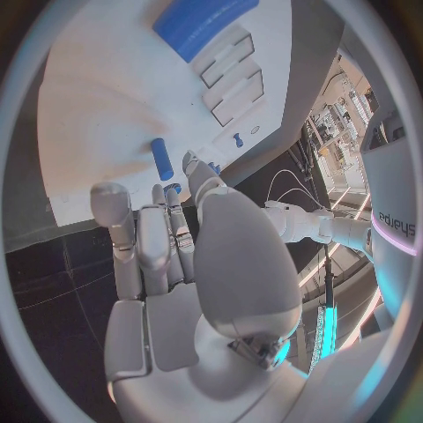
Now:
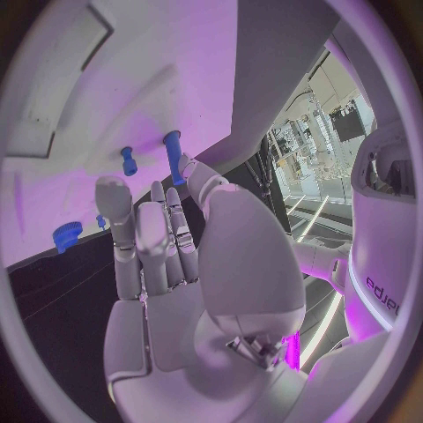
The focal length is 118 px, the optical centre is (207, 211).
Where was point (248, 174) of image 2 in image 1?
[291, 161]
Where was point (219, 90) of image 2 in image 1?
[276, 105]
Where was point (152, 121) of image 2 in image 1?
[248, 122]
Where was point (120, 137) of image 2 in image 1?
[235, 128]
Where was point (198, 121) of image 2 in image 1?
[265, 121]
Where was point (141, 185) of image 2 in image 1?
[224, 161]
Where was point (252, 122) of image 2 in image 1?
[293, 117]
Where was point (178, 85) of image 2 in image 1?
[261, 106]
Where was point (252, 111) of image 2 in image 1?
[292, 111]
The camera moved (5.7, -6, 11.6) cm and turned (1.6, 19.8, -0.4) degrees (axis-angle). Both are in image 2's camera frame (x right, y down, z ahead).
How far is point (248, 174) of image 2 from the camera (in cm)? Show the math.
Match in image 1: (291, 161)
Lens distortion: too large to triangulate
Depth ≈ 64.1 cm
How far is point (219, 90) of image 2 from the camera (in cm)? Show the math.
Match in image 1: (276, 105)
Lens distortion: too large to triangulate
Depth ≈ 9.7 cm
